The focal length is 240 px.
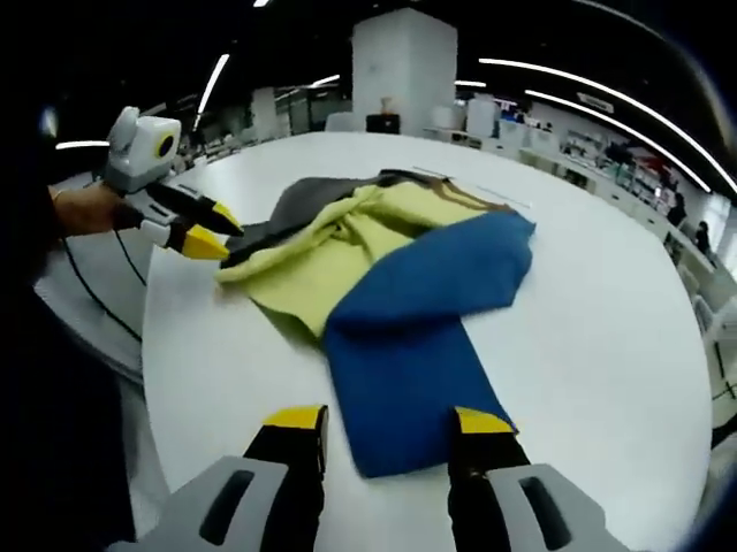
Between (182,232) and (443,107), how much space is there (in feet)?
9.17

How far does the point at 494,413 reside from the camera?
0.11 meters

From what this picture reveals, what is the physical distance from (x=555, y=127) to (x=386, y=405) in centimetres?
669.4

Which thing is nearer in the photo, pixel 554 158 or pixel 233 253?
pixel 233 253

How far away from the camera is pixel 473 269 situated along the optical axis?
0.18m

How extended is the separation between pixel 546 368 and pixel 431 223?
175 millimetres

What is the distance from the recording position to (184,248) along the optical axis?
164 millimetres

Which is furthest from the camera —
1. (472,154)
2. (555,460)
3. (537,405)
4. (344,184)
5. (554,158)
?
(554,158)

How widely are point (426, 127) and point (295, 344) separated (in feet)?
10.24

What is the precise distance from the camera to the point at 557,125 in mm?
3532

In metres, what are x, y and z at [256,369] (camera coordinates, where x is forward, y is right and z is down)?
(0.133, -0.078, 0.046)

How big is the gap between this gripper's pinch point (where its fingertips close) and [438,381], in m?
0.02

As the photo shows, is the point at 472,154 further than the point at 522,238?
Yes

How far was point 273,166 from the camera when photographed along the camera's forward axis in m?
0.60

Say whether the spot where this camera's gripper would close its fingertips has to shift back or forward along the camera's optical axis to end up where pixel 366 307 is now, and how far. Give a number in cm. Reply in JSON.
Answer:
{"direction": "forward", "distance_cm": 2.5}

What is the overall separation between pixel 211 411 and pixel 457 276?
19.2cm

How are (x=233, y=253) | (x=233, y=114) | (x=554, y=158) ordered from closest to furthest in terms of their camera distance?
(x=233, y=253), (x=554, y=158), (x=233, y=114)

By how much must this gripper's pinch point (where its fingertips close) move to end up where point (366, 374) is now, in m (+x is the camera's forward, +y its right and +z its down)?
(0.005, -0.020, -0.011)

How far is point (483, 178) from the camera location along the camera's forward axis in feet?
1.55

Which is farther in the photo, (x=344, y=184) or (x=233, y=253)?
(x=344, y=184)

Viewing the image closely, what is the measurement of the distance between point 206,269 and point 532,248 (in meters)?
0.37

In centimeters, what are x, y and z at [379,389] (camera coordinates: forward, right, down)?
(12.6, -0.1, 5.1)

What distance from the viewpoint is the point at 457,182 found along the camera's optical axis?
17.08 inches

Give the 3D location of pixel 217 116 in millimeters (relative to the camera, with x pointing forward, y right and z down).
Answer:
(3123, -3378, -3679)

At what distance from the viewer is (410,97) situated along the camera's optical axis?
208.6 cm

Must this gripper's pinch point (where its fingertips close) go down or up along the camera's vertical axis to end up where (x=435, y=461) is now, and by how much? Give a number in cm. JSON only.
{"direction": "down", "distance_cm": 2.4}

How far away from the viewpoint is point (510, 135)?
1697 mm
